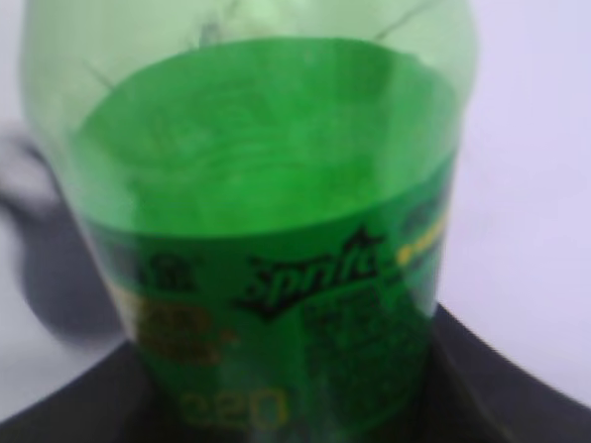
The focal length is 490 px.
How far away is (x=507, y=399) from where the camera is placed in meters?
0.069

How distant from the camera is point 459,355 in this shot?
0.267ft

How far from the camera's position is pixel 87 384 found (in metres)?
0.077

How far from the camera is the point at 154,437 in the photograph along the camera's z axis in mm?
78

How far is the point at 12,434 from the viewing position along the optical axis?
6.4 cm

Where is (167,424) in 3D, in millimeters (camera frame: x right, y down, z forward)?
(-22, 34, 84)

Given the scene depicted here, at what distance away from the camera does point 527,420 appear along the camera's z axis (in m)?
0.063

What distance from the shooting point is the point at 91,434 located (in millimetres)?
63

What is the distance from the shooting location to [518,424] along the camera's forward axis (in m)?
0.062

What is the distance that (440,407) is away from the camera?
80mm
